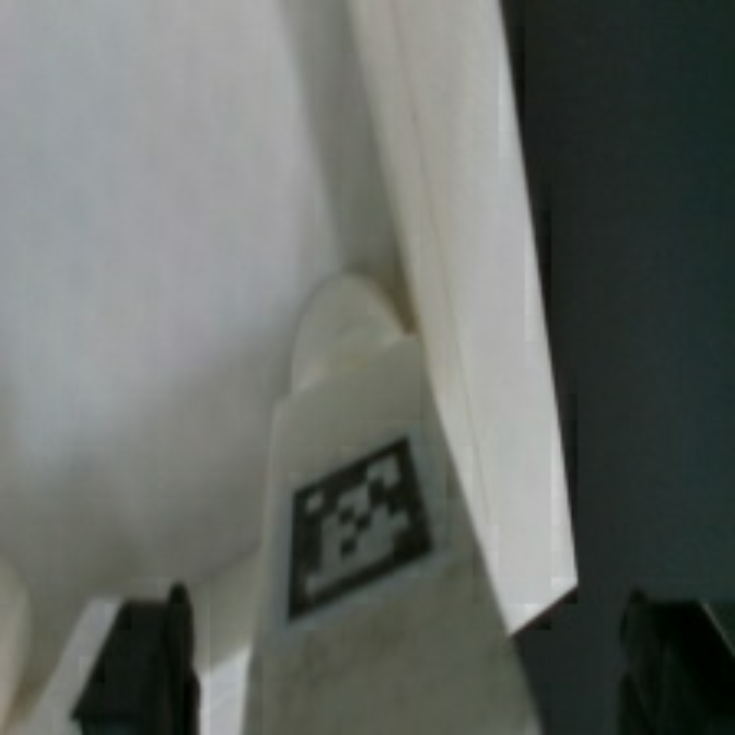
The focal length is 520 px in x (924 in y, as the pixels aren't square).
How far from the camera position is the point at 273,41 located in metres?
0.13

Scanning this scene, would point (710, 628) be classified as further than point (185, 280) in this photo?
No

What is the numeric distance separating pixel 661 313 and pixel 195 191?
0.14 meters

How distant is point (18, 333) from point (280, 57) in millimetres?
77

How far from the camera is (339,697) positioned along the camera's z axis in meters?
0.06

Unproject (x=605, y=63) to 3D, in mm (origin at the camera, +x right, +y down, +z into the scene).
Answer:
(62, -45, 140)

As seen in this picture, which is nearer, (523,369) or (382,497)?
(382,497)

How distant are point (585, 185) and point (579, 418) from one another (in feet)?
0.13

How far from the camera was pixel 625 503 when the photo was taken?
17.0 centimetres

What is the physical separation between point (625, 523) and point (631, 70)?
3.19 inches

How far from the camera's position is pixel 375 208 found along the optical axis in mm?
137

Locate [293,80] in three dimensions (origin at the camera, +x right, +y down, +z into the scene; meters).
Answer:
(-0.020, -0.039, 0.128)

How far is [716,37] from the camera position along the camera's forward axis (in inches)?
5.63

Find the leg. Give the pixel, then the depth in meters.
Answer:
(356,526), 0.078 meters

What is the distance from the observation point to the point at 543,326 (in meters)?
0.12

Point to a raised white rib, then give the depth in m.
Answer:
[461,296], 0.117 m

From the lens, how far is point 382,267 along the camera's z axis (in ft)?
0.46

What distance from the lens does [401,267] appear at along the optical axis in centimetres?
13.8

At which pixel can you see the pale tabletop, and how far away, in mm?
[132, 296], 133 mm

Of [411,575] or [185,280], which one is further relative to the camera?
[185,280]
